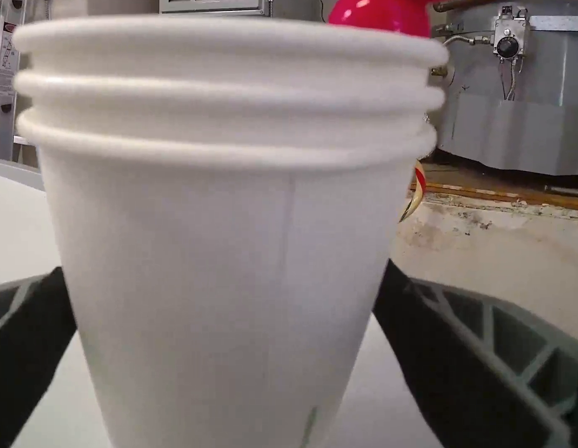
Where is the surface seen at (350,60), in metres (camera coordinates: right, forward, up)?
(0.008, 0.052, 0.021)

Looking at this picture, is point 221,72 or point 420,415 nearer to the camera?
point 221,72

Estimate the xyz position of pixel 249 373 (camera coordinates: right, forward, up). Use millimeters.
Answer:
(-7, 73, -26)

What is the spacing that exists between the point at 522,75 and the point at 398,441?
3.788ft

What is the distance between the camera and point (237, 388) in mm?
74

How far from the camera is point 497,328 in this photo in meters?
0.084

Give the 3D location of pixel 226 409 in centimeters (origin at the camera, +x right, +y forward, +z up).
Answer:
(-1.1, 7.6, -3.4)

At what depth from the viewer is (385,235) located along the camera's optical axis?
0.077m

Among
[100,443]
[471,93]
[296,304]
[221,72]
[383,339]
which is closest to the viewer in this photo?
[221,72]

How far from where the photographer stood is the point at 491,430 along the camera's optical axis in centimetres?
7.4

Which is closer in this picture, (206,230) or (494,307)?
(206,230)

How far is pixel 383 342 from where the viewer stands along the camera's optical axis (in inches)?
7.58

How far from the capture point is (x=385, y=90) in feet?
0.184

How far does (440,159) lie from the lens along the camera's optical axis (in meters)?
1.363

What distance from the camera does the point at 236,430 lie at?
0.258ft

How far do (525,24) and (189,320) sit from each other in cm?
120.9

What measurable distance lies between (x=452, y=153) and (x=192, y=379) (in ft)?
4.310

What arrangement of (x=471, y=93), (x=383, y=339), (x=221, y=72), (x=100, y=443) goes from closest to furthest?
(x=221, y=72), (x=100, y=443), (x=383, y=339), (x=471, y=93)

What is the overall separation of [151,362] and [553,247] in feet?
3.996

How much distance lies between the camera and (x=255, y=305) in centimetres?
6.6

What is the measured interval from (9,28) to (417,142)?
4.258 feet

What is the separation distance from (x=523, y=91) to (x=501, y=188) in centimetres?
26.0

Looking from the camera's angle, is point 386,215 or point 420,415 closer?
point 386,215
